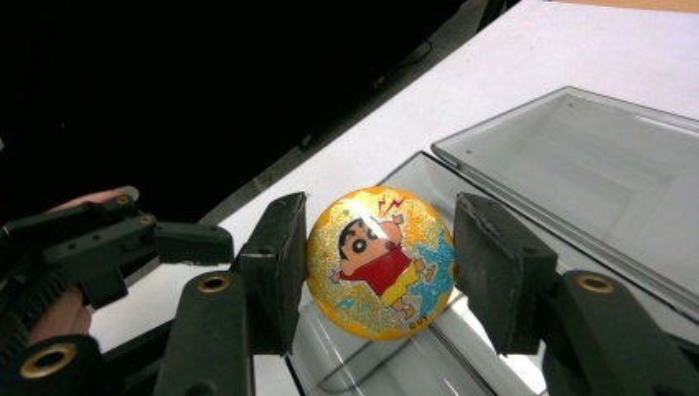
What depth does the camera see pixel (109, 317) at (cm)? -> 29.7 cm
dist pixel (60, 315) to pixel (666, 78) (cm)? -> 36.3 cm
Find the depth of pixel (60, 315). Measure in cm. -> 16.9 cm
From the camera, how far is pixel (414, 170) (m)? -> 0.209 m
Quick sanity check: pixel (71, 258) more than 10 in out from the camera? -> nope
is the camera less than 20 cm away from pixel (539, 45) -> nope
